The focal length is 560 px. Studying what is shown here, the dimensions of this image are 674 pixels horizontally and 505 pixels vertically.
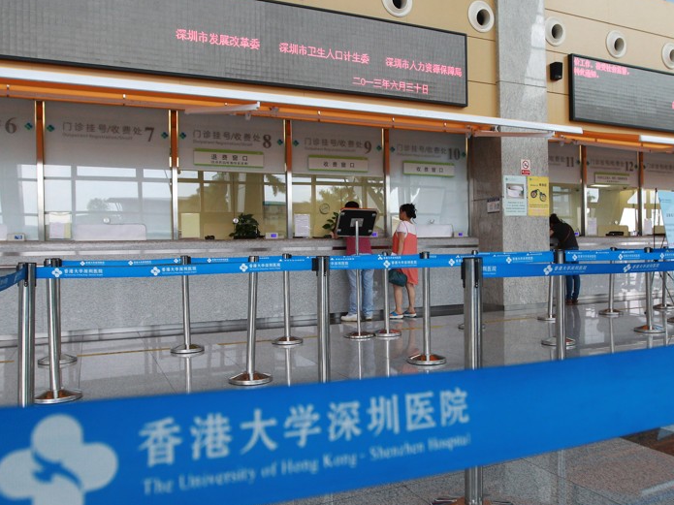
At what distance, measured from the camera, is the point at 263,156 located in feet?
28.2

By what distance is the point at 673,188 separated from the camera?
1186 cm

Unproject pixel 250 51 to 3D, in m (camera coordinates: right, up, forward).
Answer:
(-1.08, 2.54, 7.14)

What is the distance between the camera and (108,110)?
25.6 ft

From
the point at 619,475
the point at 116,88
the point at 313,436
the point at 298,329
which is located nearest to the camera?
the point at 313,436

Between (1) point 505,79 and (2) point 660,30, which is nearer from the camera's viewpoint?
(1) point 505,79

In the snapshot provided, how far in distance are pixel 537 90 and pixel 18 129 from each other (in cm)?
761

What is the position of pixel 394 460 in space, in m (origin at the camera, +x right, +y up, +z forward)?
(0.12, -0.42, 1.13)

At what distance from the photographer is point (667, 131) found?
10132mm

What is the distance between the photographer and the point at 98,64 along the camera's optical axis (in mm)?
6505

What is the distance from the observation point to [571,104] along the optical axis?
9279 millimetres

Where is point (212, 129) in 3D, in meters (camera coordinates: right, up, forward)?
(-1.80, 1.80, 8.31)

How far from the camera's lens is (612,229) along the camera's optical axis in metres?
11.1

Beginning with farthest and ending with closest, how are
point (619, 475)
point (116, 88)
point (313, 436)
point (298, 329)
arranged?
1. point (298, 329)
2. point (116, 88)
3. point (619, 475)
4. point (313, 436)

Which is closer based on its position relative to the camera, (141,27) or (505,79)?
(141,27)

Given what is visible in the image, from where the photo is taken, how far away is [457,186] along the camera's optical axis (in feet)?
31.7

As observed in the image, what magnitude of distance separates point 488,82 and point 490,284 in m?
3.23

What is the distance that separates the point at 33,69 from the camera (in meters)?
6.37

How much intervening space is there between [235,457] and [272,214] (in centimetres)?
773

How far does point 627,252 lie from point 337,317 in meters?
4.05

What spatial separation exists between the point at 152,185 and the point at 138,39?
215cm

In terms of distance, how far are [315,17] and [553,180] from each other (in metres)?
5.76

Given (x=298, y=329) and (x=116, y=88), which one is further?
(x=298, y=329)
